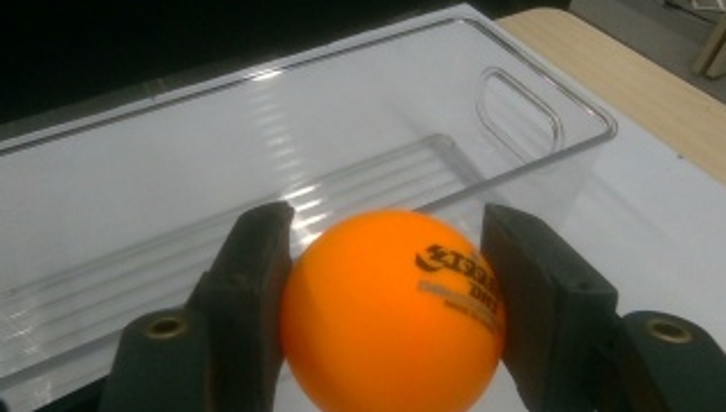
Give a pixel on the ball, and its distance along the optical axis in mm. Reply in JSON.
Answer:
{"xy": [389, 321], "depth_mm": 71}

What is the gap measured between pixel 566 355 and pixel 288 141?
0.19m

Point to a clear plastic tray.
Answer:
(313, 58)

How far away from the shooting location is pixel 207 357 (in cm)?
6.1

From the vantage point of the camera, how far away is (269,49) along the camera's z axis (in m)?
1.26

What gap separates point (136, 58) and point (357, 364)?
1217mm

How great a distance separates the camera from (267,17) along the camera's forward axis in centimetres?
118.9

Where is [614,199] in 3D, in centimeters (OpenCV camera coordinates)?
(12.9, -0.4, 26.3)

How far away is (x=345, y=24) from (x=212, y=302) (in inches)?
52.49

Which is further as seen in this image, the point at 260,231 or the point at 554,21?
the point at 554,21

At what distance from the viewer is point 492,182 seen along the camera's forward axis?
0.17 m

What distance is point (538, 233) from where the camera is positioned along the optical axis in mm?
85

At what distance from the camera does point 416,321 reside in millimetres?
71

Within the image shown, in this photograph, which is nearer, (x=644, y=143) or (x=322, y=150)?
(x=322, y=150)

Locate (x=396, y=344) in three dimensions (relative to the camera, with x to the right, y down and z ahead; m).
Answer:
(0.005, 0.020, 0.072)

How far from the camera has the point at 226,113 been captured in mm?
214

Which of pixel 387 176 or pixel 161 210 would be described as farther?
pixel 387 176

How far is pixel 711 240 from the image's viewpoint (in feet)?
0.81

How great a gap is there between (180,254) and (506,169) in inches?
6.61
